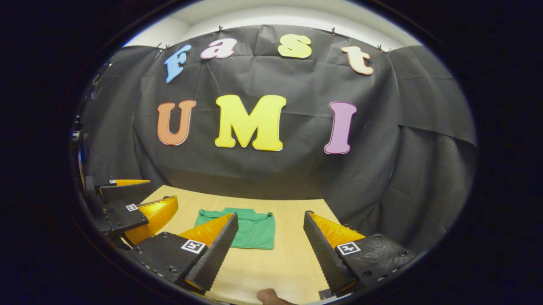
Question: I want the depth gap: how far behind the shirt seen at (254, 231) is the spot at (341, 170)? Answer in a sentence.
Answer: I'd say 8.0 inches.

Question: Please compare the spot at (227, 162) and the spot at (264, 82) and say which is nearer to the camera. Answer in a sentence.
Answer: That would be the spot at (264, 82).

Question: distance camera the spot at (188, 96)
Tell me briefly.
Answer: Approximately 23.4 inches.

Question: How far does the spot at (240, 221) lie from the point of view of this shot? Tell me briefly.
Answer: Somewhere near 22.2 inches.

Question: Could you check which is nearer to the camera, the spot at (352, 183) or the spot at (191, 86)? Answer in a sentence.
Answer: The spot at (191, 86) is nearer the lens.

Question: Based on this photo, what's the distance between the shirt seen at (254, 231) and the spot at (341, 170)? Tell me briefly.
Answer: 23.2 inches or so.

Question: Next, the distance between the spot at (264, 82) and the spot at (352, 183). Tell me briefly.
Answer: ~32.3 inches

